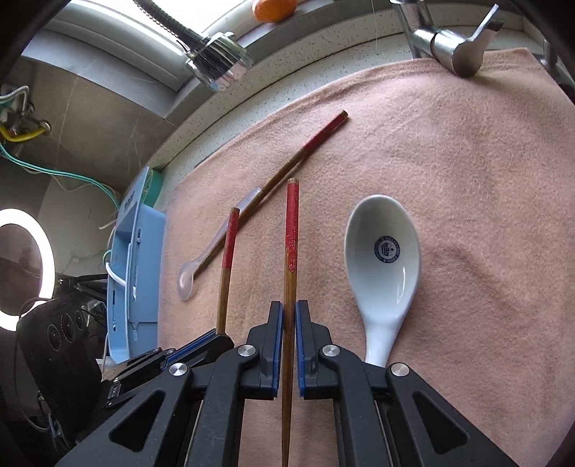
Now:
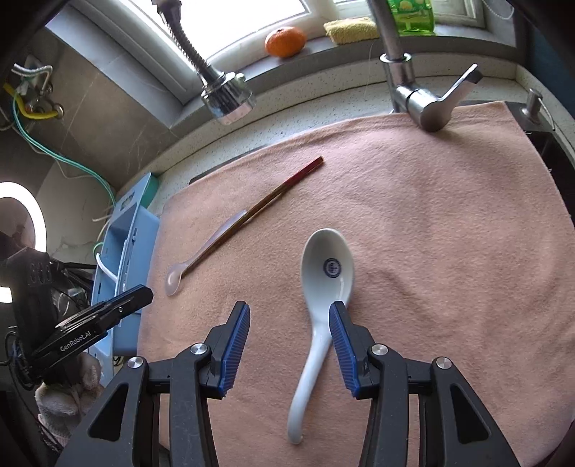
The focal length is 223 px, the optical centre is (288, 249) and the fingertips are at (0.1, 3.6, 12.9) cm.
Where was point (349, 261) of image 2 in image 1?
[411, 238]
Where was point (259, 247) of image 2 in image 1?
[282, 231]
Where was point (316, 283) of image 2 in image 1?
[367, 271]
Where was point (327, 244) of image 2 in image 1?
[379, 217]
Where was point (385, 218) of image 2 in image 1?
[442, 178]
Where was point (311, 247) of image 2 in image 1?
[358, 223]
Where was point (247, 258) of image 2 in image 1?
[269, 246]
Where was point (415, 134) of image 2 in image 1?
[449, 79]
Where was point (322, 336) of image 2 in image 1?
[381, 342]
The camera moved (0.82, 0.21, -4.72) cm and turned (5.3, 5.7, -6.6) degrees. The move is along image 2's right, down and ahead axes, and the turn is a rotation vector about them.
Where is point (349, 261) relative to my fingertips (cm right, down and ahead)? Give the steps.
Match in image 1: (411, 238)
Lens distortion: too large to triangulate
Estimated depth ≈ 14.9 cm
Right of the camera = (x − centre x) × depth ÷ focal length = (349 − 288) × 14.9 ÷ 223 = 4.1 cm
Down from the camera = (y − centre y) × depth ÷ focal length = (261 − 249) × 14.9 ÷ 223 = 0.8 cm
Offset = (right, down, depth) − fingertips = (4.1, 0.8, 14.9) − (0.1, 3.6, 12.9) = (4.0, -2.8, 2.0) cm
If I closed now, would that point be between the fingertips? no
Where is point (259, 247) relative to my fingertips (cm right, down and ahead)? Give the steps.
Match in image 1: (282, 231)
Lens distortion: small
Corrected for the turn = (282, 231) rotated by (-5.3, -5.7, 6.6) degrees = (261, 250)
Parallax in y = 250 − 247 = 3 px, too small to triangulate
Estimated depth ≈ 21.5 cm
Right of the camera = (x − centre x) × depth ÷ focal length = (259 − 288) × 21.5 ÷ 223 = -2.8 cm
Down from the camera = (y − centre y) × depth ÷ focal length = (247 − 249) × 21.5 ÷ 223 = -0.2 cm
Offset = (right, down, depth) − fingertips = (-2.8, -0.2, 21.5) − (0.1, 3.6, 12.9) = (-2.9, -3.8, 8.6) cm
If I closed now, would that point be between the fingertips? no
